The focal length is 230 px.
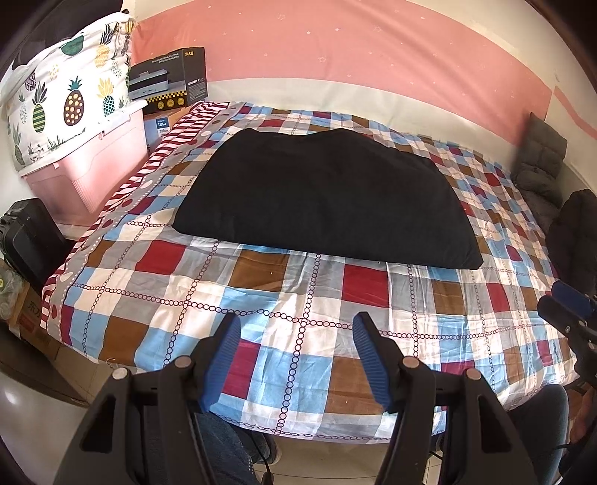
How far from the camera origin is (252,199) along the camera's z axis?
0.328 meters

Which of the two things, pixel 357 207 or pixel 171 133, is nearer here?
pixel 357 207

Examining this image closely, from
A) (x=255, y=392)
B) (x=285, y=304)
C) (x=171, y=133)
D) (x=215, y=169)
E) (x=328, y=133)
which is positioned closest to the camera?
(x=255, y=392)

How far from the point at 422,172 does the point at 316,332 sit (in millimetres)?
372

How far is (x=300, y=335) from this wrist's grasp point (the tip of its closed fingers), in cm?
14.1

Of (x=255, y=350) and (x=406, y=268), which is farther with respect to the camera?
(x=406, y=268)

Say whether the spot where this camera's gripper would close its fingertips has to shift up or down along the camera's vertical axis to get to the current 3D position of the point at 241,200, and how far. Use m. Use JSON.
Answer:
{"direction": "up", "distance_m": 0.117}

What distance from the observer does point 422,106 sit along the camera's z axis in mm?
677

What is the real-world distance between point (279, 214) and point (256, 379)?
21.7 cm

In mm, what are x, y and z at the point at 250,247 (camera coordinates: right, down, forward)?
(-68, -14, 343)

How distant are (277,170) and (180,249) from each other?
0.659ft

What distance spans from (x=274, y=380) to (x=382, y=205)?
0.920ft

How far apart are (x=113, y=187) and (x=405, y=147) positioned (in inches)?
38.36

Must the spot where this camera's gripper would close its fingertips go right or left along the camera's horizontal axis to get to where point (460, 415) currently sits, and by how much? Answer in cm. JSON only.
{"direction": "right", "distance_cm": 5.6}

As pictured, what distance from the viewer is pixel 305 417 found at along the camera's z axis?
202 mm

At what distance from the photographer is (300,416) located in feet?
0.666

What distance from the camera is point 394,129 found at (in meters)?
0.786

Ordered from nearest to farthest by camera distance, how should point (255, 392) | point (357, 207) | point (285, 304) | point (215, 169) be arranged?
point (255, 392) < point (285, 304) < point (357, 207) < point (215, 169)

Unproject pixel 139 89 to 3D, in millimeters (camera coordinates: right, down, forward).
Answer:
(-639, -685, 584)

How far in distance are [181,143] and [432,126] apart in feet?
3.147

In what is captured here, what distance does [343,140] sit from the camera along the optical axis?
41.7 cm

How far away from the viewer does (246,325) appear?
25.8 centimetres

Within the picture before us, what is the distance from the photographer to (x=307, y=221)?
319mm

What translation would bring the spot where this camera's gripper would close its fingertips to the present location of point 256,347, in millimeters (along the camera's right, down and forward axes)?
(-44, 68, 111)

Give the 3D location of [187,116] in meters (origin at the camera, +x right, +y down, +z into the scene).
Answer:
(-0.394, -0.510, 0.654)

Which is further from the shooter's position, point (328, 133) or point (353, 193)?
point (328, 133)

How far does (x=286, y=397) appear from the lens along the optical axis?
0.213m
